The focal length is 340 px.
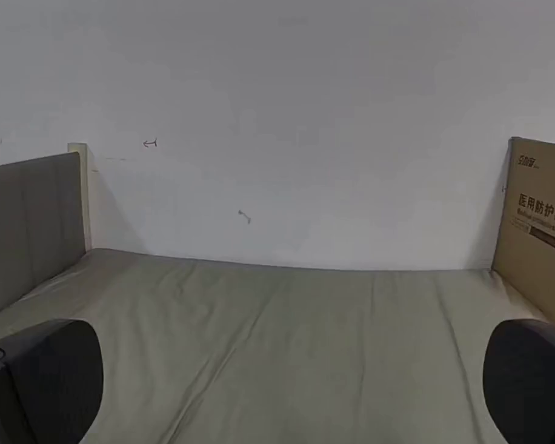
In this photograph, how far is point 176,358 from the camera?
673 millimetres

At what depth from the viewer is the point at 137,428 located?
0.479 metres

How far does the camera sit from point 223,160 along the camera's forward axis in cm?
109.3

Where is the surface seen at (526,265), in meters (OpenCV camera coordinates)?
(0.801, 0.175, 0.935)

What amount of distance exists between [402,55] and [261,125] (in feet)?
1.687

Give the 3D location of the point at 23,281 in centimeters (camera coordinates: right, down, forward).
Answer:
(-69.7, 19.3, 79.2)

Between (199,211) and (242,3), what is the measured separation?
0.702 m

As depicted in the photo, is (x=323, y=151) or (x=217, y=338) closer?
(x=217, y=338)

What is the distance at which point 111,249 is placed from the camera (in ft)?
3.922

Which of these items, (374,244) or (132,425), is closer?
(132,425)

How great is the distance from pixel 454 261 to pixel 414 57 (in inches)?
29.03

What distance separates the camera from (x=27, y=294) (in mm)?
793

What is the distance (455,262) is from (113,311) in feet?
3.667

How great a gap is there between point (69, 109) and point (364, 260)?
118.3cm

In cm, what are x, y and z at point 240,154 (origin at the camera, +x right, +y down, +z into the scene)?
(-12.0, -21.5, 108.4)

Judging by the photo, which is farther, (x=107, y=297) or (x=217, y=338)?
(x=107, y=297)

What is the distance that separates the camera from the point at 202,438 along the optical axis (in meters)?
0.482

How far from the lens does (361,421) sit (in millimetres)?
529

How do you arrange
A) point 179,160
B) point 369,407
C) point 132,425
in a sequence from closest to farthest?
1. point 132,425
2. point 369,407
3. point 179,160

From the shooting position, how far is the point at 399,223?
1125 mm

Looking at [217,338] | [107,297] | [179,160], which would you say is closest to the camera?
[217,338]

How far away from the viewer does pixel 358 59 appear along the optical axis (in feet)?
3.210

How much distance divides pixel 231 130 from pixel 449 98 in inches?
28.84
